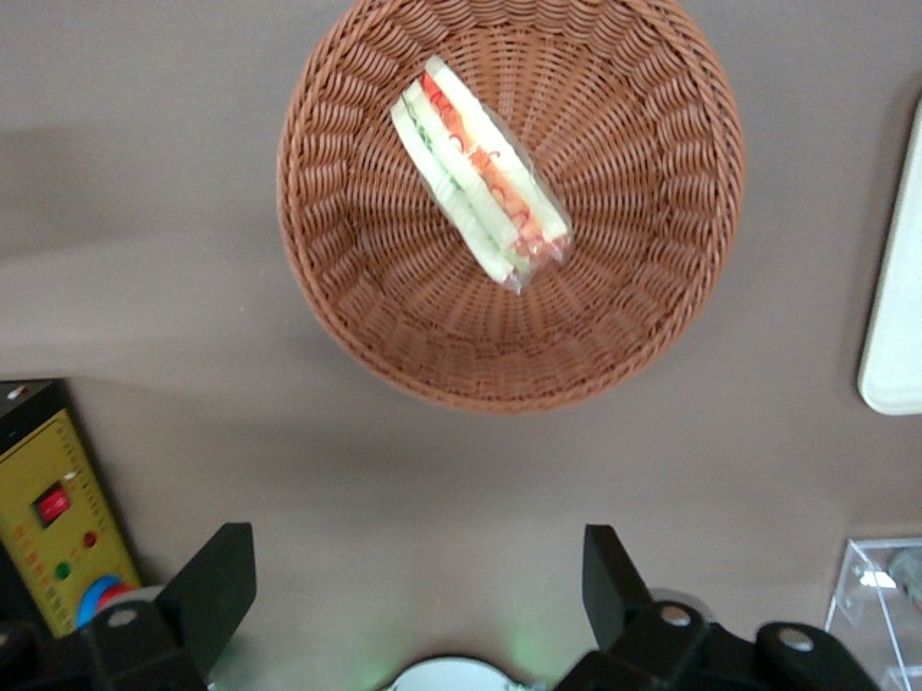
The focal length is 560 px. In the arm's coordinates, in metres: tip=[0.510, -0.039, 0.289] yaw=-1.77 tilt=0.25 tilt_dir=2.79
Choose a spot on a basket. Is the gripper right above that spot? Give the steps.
Basket: pixel (610, 87)
Spot straight below the gripper: (459, 276)
Offset right in the picture ≈ 0.100 m
Offset up in the picture ≈ 0.127 m
Picture right, in the arm's axes = (cos(yaw), sin(yaw)) = (cos(-1.77), sin(-1.77)) = (-0.198, -0.980)
Picture up, in the arm's axes = (-sin(yaw), cos(yaw)) = (0.980, -0.198)
Move = offset right · picture right + offset up · picture up = 0.100 · (-0.198, -0.980) + 0.127 · (0.980, -0.198) = (0.105, -0.123) m
New position = tip + move = (0.510, -0.039) + (0.105, -0.123) = (0.615, -0.162) m
Distance to move = √(0.105² + (-0.123)²) = 0.162 m
Lined up (within 0.02 m)? 0.162 ≥ 0.02, so no
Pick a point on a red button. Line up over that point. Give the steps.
Red button: pixel (52, 504)
Spot straight below the gripper: (459, 276)
Offset right in the picture ≈ -0.332 m
Offset up in the picture ≈ -0.175 m
Picture right, in the arm's axes = (cos(yaw), sin(yaw)) = (cos(-1.77), sin(-1.77)) = (-0.198, -0.980)
Picture up, in the arm's axes = (-sin(yaw), cos(yaw)) = (0.980, -0.198)
Move = offset right · picture right + offset up · picture up = -0.332 · (-0.198, -0.980) + (-0.175) · (0.980, -0.198) = (-0.106, 0.360) m
New position = tip + move = (0.510, -0.039) + (-0.106, 0.360) = (0.404, 0.321) m
Distance to move = √((-0.106)² + 0.360²) = 0.375 m
Lined up to begin with (within 0.02 m)? 0.375 ≥ 0.02, so no
